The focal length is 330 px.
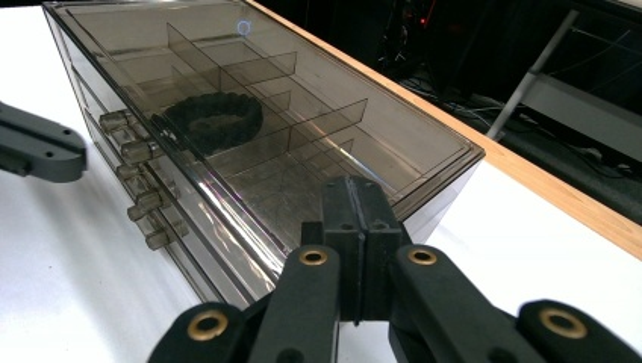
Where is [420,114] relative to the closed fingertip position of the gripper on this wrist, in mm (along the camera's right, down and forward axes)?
(48, -47, 75)

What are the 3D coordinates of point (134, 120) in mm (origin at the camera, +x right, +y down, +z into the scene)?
(-76, -26, 134)

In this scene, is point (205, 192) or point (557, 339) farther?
point (205, 192)

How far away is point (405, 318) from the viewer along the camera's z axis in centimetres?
7.1

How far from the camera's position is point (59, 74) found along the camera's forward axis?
1.028ft

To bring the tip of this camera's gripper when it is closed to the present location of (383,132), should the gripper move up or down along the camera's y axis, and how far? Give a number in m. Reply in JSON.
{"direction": "up", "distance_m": 0.040}

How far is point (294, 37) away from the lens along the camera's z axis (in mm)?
244

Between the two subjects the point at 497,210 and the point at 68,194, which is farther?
the point at 497,210

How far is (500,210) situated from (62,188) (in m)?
0.347

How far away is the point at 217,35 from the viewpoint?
10.62 inches

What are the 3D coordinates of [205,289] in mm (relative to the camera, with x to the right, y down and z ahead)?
(-59, 55, 169)

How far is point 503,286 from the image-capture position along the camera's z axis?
9.27 inches

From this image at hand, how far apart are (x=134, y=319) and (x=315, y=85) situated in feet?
0.609

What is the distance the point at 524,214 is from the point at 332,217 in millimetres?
281

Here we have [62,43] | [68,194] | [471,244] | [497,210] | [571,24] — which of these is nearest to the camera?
[62,43]

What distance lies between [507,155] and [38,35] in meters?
0.548

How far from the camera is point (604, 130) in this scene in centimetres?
135.4

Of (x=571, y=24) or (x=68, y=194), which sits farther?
(x=571, y=24)

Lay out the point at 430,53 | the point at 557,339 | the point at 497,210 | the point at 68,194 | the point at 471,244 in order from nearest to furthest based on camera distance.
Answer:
the point at 557,339 → the point at 68,194 → the point at 471,244 → the point at 497,210 → the point at 430,53

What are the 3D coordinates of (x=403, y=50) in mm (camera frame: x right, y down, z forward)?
(501, -790, 1960)

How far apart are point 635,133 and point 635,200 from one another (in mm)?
398

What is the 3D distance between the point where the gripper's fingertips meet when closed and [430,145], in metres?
0.095

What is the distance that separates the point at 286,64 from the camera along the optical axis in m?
0.252

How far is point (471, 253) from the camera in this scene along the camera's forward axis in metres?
0.252

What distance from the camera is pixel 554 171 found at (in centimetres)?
156.5

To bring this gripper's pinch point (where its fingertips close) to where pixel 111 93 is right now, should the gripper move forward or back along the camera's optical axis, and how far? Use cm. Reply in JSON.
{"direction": "forward", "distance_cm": 4.0}

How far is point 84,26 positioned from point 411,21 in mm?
1939
